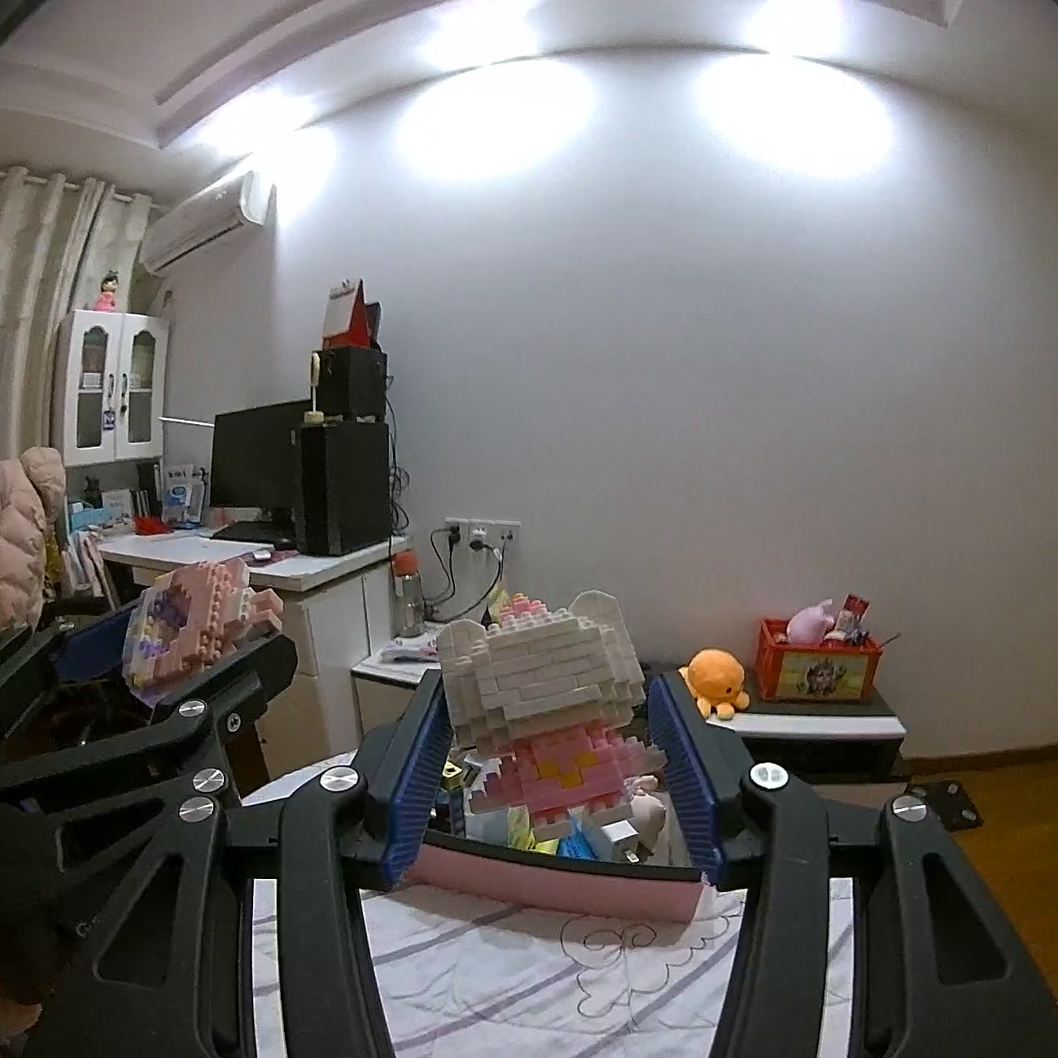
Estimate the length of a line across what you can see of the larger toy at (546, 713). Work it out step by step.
Physical size ≈ 4.1 cm
Endpoints: (456, 737), (643, 689)
Size in pixels = √((643 - 456)² + (737 - 689)²) = 193 px
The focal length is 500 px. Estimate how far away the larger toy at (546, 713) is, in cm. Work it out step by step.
Depth = focal length × physical size / size in pixels = 500 × 4.1 / 193 = 10.6 cm
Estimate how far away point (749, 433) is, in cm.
129.1
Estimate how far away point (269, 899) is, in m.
0.260
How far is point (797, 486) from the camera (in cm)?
128.5
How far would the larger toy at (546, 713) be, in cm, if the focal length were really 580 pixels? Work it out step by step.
Depth = focal length × physical size / size in pixels = 580 × 4.1 / 193 = 12.3 cm
